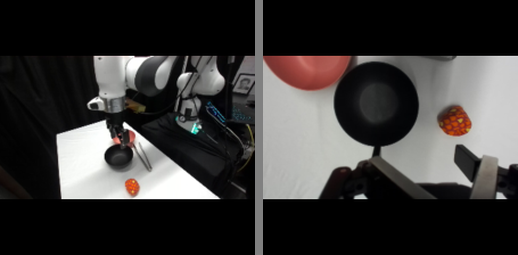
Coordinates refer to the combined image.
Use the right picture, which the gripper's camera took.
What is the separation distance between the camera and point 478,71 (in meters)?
0.314

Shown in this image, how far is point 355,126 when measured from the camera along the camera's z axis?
1.058 ft

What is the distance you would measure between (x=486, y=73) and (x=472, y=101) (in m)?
0.067

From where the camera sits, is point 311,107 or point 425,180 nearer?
point 311,107

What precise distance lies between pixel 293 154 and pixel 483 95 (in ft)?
1.706

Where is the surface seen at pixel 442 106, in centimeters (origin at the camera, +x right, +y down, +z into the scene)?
(12.6, -5.6, 33.8)

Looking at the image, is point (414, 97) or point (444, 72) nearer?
point (414, 97)

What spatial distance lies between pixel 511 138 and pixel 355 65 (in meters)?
0.430

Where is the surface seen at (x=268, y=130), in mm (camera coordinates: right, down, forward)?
(-327, 3, 366)

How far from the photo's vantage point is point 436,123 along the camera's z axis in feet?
1.152

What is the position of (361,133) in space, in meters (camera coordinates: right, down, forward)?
(-0.069, 0.011, 0.322)

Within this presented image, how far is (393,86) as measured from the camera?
0.321 meters

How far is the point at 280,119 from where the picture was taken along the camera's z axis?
35.7 cm

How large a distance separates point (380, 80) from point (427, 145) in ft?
0.670

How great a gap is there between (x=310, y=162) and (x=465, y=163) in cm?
40.3

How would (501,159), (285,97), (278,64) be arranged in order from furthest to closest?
1. (501,159)
2. (285,97)
3. (278,64)

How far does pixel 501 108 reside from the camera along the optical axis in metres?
0.336

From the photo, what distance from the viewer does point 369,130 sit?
33.7 cm

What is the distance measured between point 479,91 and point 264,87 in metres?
0.518

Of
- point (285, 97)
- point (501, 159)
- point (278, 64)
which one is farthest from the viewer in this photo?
point (501, 159)

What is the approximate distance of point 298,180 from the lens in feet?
1.345

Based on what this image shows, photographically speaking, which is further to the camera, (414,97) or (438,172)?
(438,172)

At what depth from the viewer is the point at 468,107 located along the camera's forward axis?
33.8 cm
